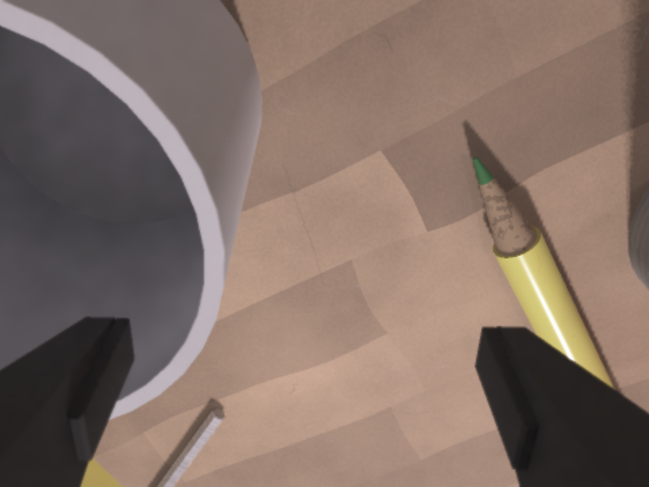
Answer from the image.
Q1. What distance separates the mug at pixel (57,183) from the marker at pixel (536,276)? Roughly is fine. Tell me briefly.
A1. My estimate is 134 millimetres.

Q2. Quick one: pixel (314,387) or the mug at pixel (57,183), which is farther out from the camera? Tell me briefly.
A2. That's pixel (314,387).

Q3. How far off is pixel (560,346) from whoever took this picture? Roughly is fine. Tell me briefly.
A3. About 183 millimetres.

